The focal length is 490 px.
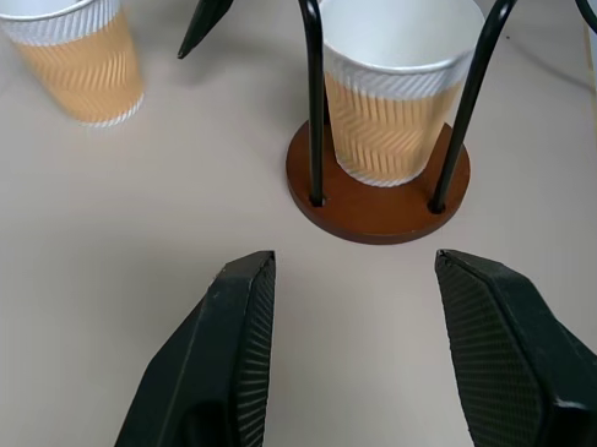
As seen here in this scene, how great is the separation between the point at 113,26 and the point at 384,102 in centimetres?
16.6

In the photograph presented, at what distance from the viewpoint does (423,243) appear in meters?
0.26

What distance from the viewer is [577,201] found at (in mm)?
270

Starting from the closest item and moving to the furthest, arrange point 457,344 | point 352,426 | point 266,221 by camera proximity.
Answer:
point 457,344 < point 352,426 < point 266,221

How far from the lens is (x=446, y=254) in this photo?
0.325 ft

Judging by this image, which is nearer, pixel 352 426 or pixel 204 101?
pixel 352 426

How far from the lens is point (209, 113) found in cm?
32.2

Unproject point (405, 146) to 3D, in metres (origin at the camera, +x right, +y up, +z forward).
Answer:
(0.053, 0.039, 0.241)

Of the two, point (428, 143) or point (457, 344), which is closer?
point (457, 344)

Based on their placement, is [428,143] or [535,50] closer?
[428,143]

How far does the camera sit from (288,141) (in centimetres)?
30.6

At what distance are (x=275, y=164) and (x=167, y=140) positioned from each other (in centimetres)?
7.4

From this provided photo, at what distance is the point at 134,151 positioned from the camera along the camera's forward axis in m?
0.31

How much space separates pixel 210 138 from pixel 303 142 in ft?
0.20

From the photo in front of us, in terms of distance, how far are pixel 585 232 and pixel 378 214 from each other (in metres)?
0.11

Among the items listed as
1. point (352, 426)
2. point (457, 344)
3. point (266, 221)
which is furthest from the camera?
point (266, 221)

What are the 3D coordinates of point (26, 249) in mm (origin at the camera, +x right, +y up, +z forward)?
(-152, -14, 270)

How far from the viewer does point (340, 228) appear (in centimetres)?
26.2

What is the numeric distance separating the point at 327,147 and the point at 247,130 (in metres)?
0.06

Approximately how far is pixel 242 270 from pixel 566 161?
0.27 meters

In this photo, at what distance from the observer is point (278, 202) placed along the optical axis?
0.28 metres

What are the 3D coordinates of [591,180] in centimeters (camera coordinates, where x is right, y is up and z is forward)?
(17.1, 2.5, 27.7)

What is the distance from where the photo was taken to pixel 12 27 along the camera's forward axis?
9.83 inches
